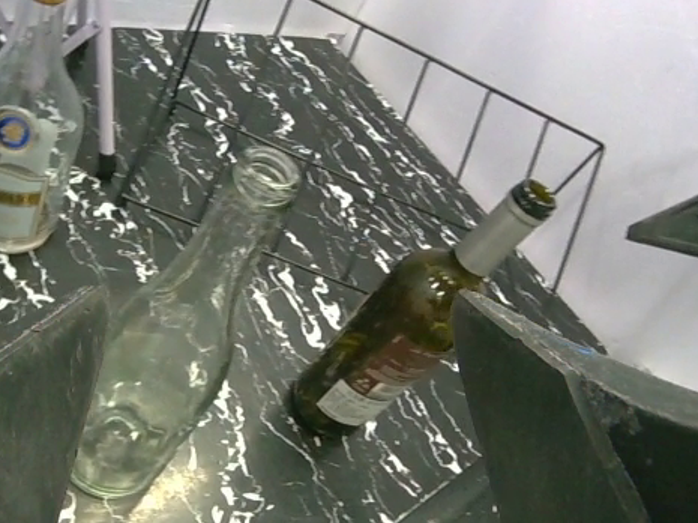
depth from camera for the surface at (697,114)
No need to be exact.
About 74cm.
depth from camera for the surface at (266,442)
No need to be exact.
About 50cm.
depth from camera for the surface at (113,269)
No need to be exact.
About 53cm.
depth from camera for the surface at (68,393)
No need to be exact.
About 12cm.
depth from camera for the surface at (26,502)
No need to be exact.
About 10cm.
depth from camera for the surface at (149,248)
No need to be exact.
About 57cm.
